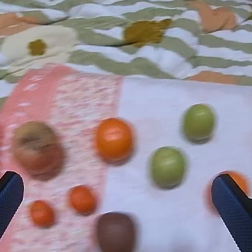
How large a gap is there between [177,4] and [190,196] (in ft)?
2.916

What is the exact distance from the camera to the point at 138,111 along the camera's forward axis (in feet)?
1.194

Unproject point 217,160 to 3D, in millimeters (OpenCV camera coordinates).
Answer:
(139, 53, 318)

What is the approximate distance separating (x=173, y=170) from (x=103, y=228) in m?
0.108

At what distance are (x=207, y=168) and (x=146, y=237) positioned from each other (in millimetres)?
133

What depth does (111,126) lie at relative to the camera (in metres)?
0.292

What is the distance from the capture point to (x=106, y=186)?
0.297 meters

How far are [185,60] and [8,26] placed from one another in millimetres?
685

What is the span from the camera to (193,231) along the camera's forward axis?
263mm

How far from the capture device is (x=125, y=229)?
9.13 inches

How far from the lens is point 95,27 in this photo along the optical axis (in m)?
0.775

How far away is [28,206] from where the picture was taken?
275 mm

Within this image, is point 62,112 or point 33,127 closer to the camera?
point 33,127

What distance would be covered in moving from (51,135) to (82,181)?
7.7cm

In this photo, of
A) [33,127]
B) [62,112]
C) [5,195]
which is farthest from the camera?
[62,112]

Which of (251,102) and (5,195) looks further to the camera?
(251,102)

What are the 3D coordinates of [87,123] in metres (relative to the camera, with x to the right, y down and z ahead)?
(-0.061, -0.005, 0.349)

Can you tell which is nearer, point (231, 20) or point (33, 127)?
point (33, 127)

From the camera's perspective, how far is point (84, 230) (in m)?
0.263

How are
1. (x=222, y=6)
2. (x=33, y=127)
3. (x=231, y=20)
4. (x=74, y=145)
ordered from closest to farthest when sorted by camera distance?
(x=33, y=127) < (x=74, y=145) < (x=231, y=20) < (x=222, y=6)

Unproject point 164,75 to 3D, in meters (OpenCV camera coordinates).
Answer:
(0.113, -0.146, 0.633)

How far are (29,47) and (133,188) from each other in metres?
0.619

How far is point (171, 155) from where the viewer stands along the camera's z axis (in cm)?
27.3
